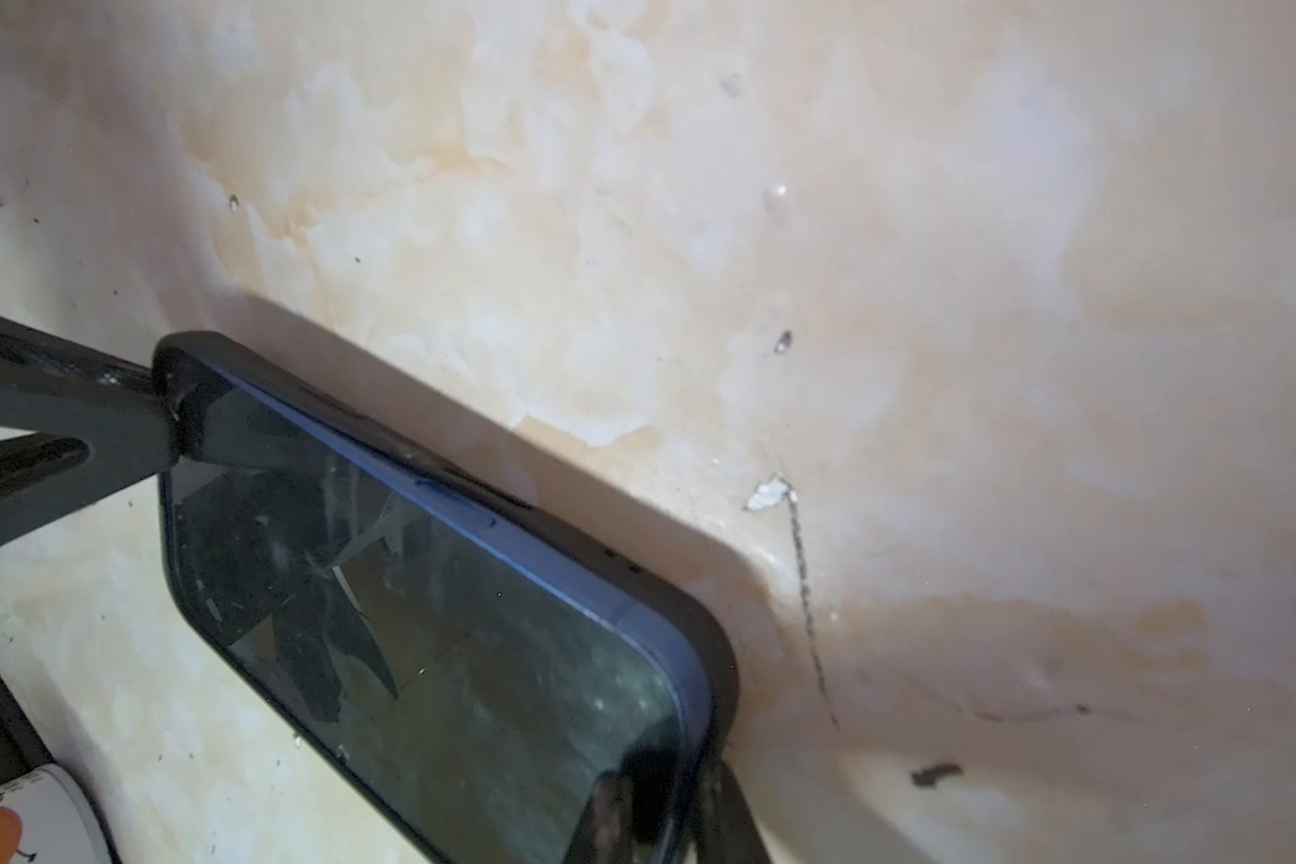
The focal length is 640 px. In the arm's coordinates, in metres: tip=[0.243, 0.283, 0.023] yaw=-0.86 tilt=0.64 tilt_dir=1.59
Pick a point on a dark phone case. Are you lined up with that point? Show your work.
Dark phone case: at (224, 354)
Spot straight below the gripper: (652, 801)
Offset right in the image ≈ -0.107 m
Offset up in the image ≈ 0.064 m
Image right, in the arm's axes = (cos(yaw), sin(yaw)) = (cos(-0.86), sin(-0.86)) = (0.652, -0.758)
Image up, in the arm's axes = (-sin(yaw), cos(yaw)) = (0.758, 0.652)
Move = offset right * image right + offset up * image up = -0.107 * (0.652, -0.758) + 0.064 * (0.758, 0.652) = (-0.021, 0.123) m
Goal = tip + move = (0.243, 0.283) + (-0.021, 0.123) = (0.222, 0.406) m
Length of the move = sqrt((-0.021)^2 + 0.123^2) = 0.125 m
Lined up (within 0.02 m)? 0.125 >= 0.02, so no
